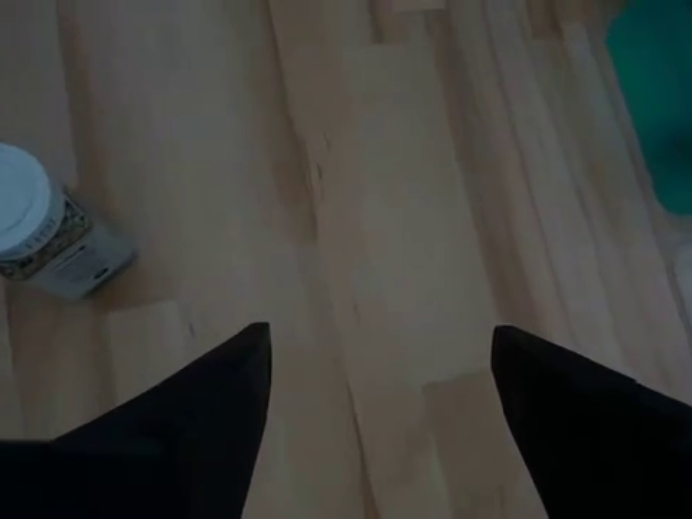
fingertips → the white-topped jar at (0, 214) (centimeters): 15.8
